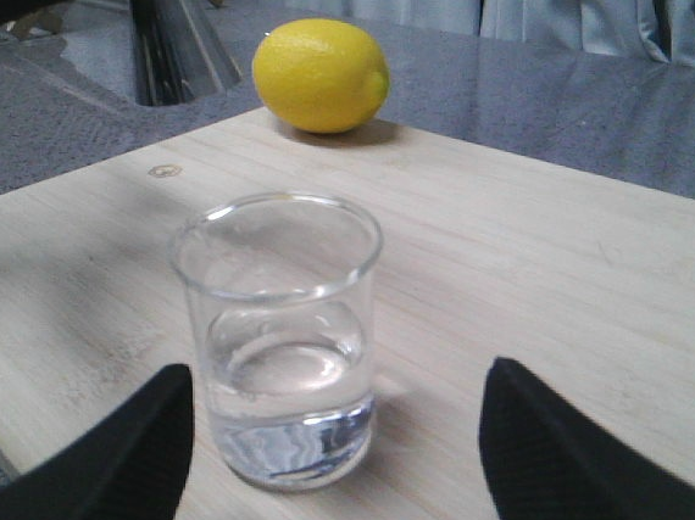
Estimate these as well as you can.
<question>What is the true 3D distance from point x=268, y=379 to point x=560, y=319 (cm)? Number only.</question>
<answer>10.9</answer>
<question>What depth would a depth sensor at the camera report for point x=262, y=221 (cm)? Number only.</question>
<answer>19.5</answer>
<question>From where this photo was taken, how far away is point x=340, y=113 (cm)? Number only.</question>
<answer>33.3</answer>
<question>From this vantage point, how far off is point x=290, y=138 (cm)? Number only.</question>
<answer>35.8</answer>
<question>I'd like the distance from the camera to point x=11, y=11. (Unit: cm) Number only.</question>
<answer>18.5</answer>
<question>Estimate the distance from the camera to point x=268, y=379. (Unit: cm) Number only.</question>
<answer>14.8</answer>
<question>Of point x=481, y=495 and point x=560, y=319, is the latter farther from the camera? Reply YES or NO.</question>
<answer>YES</answer>
